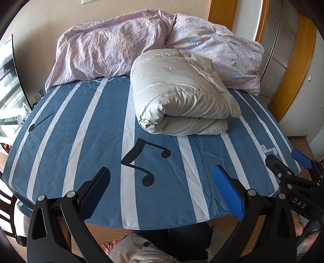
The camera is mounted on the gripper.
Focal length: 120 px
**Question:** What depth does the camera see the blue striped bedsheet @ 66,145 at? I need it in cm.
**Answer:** 25.2

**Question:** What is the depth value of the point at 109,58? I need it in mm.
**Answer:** 424

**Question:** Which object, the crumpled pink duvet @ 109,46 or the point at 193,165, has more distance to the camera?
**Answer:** crumpled pink duvet @ 109,46

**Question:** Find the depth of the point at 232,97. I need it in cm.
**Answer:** 29.3

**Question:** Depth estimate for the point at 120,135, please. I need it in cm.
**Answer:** 29.7

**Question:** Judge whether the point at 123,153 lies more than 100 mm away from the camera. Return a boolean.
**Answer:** True

